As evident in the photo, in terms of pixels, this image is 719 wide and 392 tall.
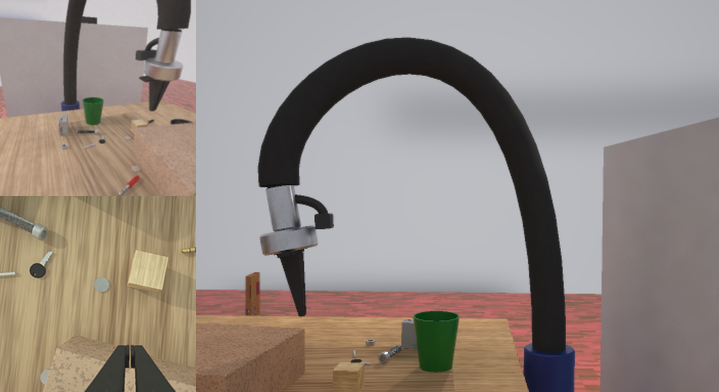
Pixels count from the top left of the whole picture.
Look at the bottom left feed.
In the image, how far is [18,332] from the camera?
0.812ft

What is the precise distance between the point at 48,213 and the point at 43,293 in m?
0.105

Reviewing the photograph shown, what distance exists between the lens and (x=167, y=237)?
0.234 m

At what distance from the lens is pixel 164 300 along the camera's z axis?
22.9 cm

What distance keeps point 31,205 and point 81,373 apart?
0.219 m

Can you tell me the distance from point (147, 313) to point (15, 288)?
0.560 feet

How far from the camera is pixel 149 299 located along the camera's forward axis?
232mm

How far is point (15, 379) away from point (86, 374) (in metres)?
0.128

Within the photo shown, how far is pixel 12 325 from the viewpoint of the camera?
24.9 cm

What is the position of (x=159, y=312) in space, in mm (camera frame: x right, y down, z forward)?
(80, 25, 229)

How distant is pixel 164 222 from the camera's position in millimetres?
236

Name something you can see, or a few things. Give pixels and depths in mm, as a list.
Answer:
- key (40, 266): 246 mm
- coin (101, 284): 238 mm
- block (147, 271): 197 mm
- bolt (22, 222): 241 mm

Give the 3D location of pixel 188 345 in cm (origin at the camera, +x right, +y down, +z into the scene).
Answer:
(11.8, 6.7, 22.2)

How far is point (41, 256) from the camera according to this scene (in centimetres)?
25.1

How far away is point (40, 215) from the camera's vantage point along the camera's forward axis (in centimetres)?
25.4
